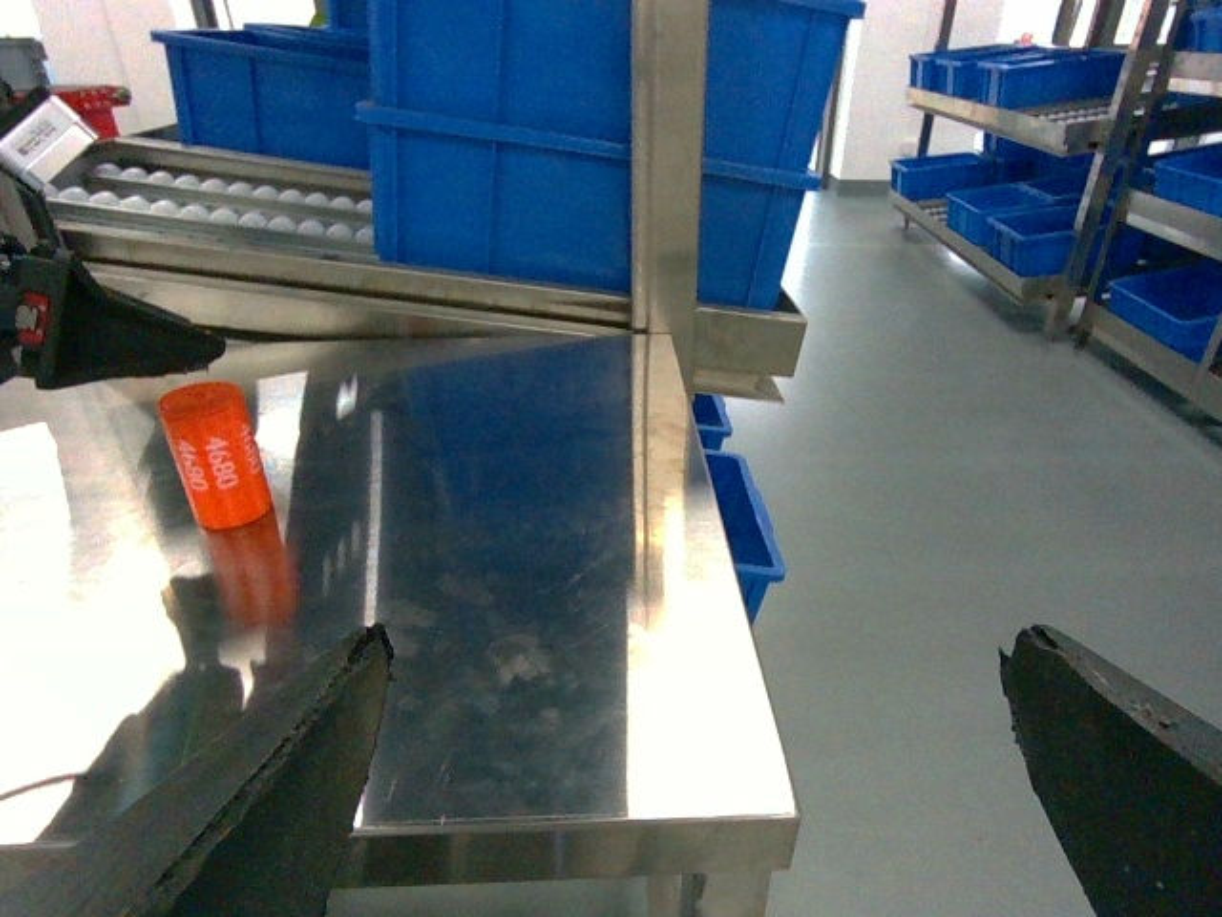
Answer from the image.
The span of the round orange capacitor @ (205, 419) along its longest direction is 9 cm.
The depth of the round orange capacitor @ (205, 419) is 44 cm.
